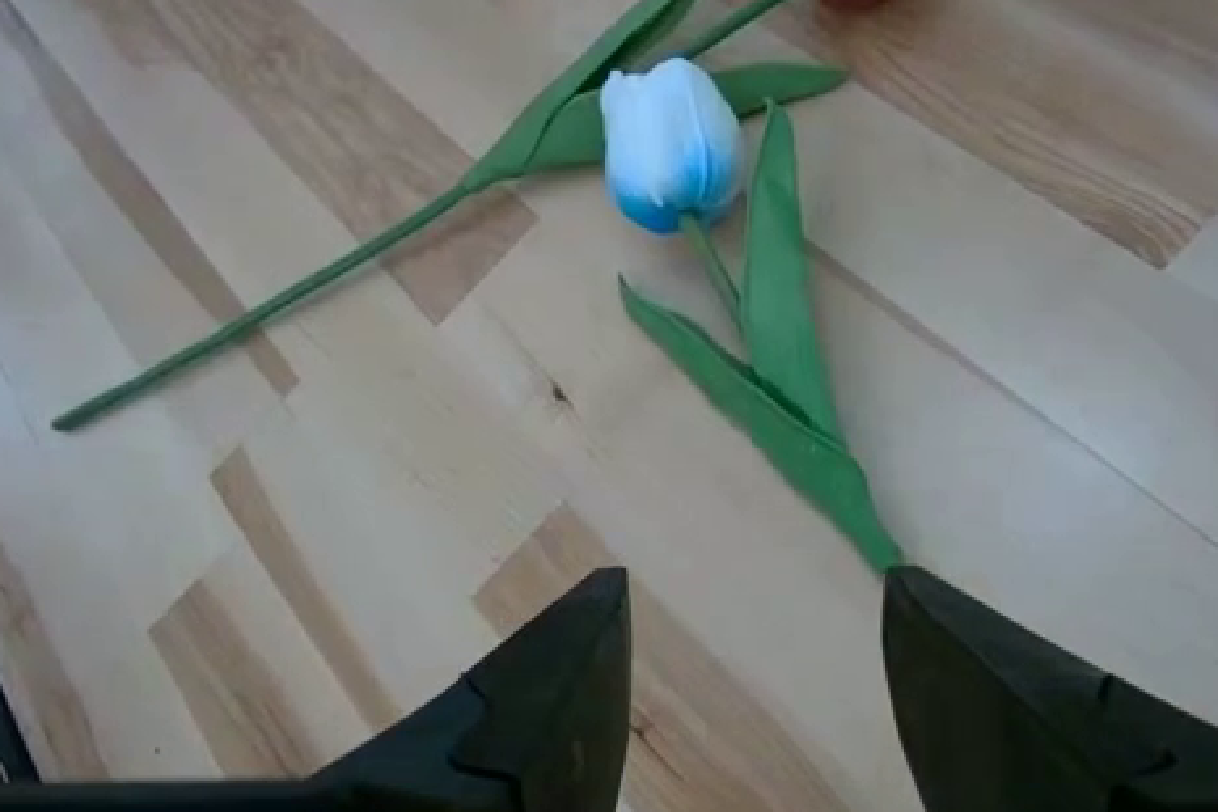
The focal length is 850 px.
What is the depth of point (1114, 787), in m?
0.058
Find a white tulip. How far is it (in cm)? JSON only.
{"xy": [669, 140], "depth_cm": 21.8}
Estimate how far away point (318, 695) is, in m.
0.239
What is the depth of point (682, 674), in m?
0.207
